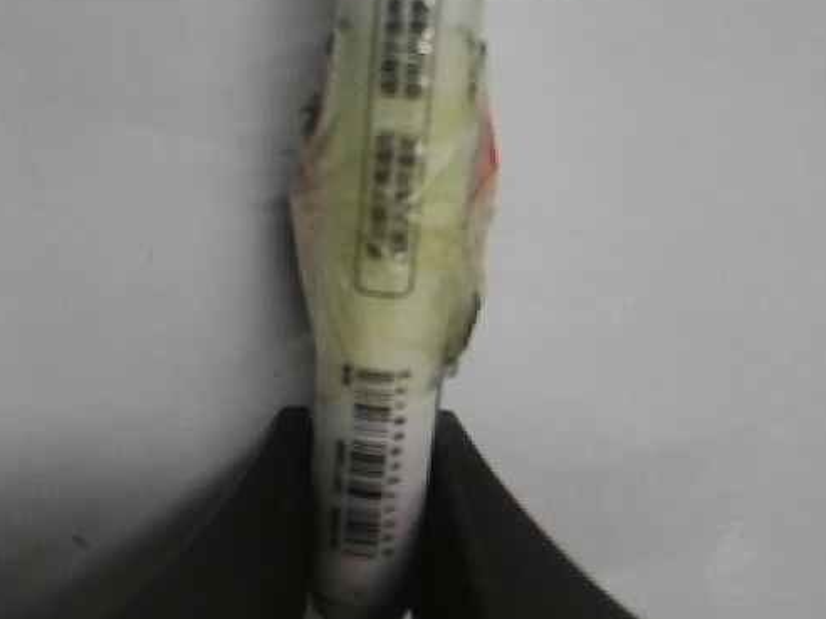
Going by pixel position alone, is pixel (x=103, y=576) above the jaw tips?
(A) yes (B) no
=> B
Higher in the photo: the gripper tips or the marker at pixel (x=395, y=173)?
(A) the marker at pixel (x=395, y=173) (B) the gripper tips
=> A
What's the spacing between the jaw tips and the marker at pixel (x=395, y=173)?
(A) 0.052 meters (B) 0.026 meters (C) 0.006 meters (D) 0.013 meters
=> A
